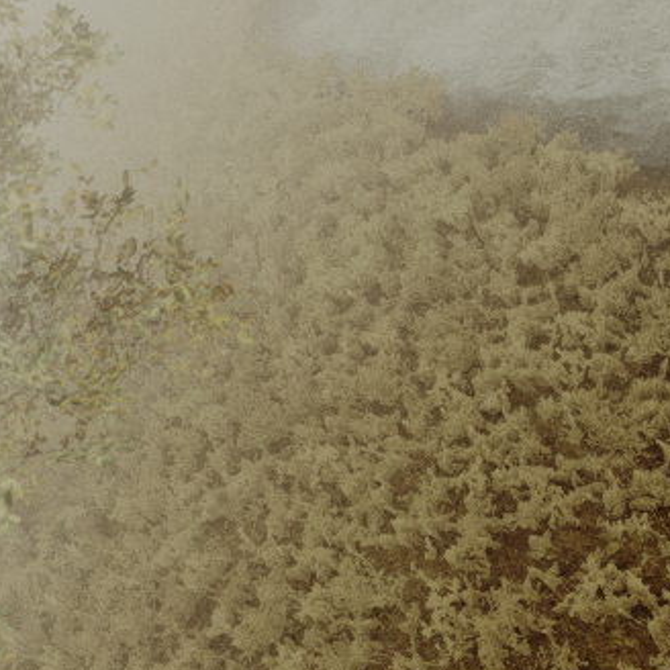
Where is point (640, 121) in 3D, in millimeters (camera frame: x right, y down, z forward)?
(3774, -2700, 9369)

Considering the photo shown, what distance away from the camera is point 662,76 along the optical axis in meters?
9.78

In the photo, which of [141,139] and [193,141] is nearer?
[193,141]

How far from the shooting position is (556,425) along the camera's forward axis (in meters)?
7.29

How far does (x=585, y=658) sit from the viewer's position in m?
5.90

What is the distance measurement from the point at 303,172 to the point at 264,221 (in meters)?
1.17

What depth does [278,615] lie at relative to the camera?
6999 millimetres

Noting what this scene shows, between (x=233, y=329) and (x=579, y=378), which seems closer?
(x=579, y=378)

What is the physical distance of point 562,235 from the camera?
846 centimetres

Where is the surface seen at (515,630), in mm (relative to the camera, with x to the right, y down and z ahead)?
(1600, 2733, 6260)

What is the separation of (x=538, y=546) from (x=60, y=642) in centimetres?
643

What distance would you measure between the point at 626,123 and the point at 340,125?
15.7ft

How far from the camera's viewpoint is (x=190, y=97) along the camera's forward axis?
54.8 feet

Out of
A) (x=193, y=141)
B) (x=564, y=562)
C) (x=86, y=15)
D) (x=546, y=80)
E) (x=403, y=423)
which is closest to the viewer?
(x=564, y=562)

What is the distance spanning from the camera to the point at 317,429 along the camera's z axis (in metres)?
8.25

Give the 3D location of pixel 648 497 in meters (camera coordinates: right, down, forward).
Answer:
(2.55, 1.39, 5.97)

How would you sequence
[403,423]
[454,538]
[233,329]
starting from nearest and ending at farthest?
[454,538] < [403,423] < [233,329]

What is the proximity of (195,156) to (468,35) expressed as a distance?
5.95 metres

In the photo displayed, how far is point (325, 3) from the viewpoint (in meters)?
16.7

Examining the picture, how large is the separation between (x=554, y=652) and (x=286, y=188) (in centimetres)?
884

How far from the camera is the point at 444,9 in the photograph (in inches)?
543

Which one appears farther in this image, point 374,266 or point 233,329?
point 374,266

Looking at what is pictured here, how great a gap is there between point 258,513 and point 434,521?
2.44 m
